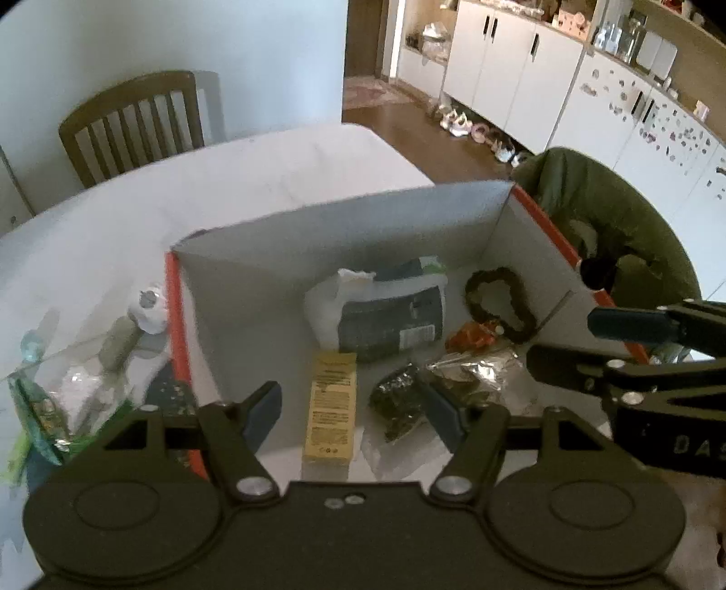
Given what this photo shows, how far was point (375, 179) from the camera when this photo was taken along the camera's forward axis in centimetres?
41.5

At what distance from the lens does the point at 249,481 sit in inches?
2.39

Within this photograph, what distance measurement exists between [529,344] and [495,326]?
43mm

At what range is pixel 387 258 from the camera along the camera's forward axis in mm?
280

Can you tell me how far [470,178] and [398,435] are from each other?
184.5 centimetres

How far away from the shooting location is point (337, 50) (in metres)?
0.945

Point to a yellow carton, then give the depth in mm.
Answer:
(331, 406), 220 mm

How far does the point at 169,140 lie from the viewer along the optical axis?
2.839ft

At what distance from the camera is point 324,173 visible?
415mm

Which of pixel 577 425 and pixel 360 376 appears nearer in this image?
pixel 577 425

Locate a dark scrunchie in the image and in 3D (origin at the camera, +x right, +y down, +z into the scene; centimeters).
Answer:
(499,301), at (13.3, -0.8, 29.8)

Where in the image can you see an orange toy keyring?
[472, 336]

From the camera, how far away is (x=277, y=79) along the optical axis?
3.145 feet

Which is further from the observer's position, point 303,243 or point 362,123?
point 362,123

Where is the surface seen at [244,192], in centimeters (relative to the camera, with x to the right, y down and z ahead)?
(-13.9, -14.5, 38.4)

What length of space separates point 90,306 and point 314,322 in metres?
0.257

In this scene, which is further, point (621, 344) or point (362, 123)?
point (362, 123)

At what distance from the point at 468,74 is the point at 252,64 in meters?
1.628

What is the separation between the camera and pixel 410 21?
1.983 metres

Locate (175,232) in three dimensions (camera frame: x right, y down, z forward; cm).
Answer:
(-20.9, -9.0, 34.3)
